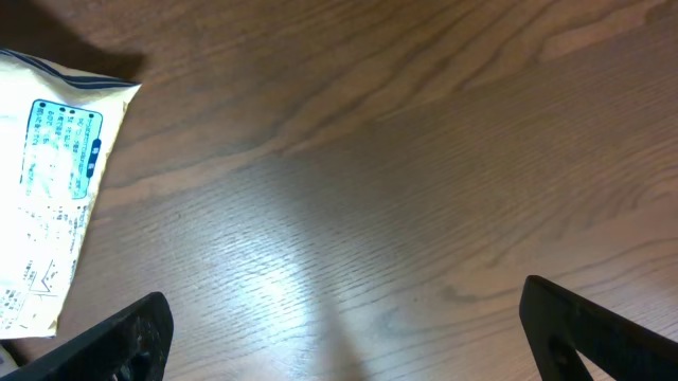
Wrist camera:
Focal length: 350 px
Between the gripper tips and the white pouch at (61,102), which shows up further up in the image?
The white pouch at (61,102).
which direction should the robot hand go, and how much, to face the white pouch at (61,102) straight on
Left: 15.8 centimeters; up: 3.6 centimeters.
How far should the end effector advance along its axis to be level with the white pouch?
12.5 centimeters.
